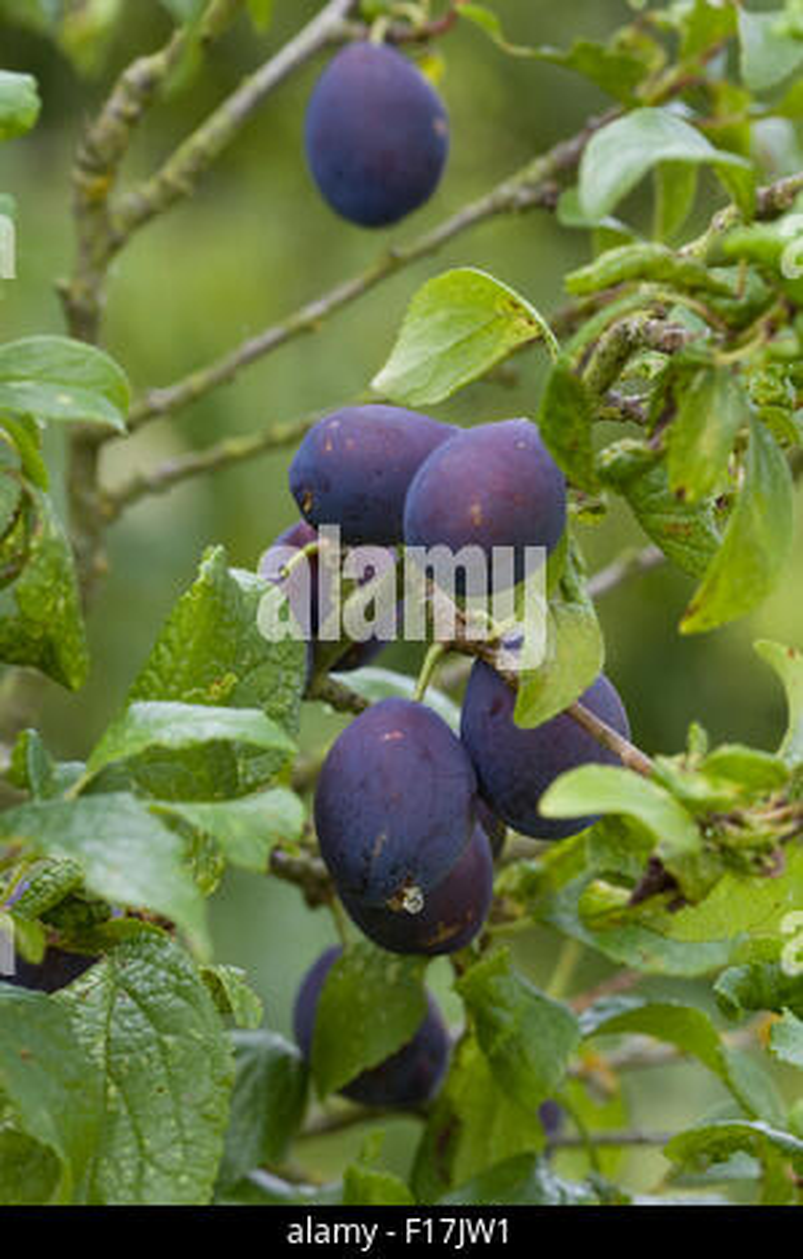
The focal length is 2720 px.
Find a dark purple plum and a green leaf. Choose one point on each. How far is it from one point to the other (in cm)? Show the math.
Dark purple plum: pixel (394, 802), depth ≈ 46.4 cm
Green leaf: pixel (153, 1075), depth ≈ 44.7 cm
Gap in the image plane ≈ 5.9 cm
Depth gap = 46.4 − 44.7 = 1.7 cm
Distance = √(gap in the image plane² + depth gap²) = √(5.9² + 1.7²) = 6.1 cm
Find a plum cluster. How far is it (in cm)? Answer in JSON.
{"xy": [402, 748], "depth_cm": 46.8}
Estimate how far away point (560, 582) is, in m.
0.462
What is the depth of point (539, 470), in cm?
44.6
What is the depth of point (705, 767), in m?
0.422
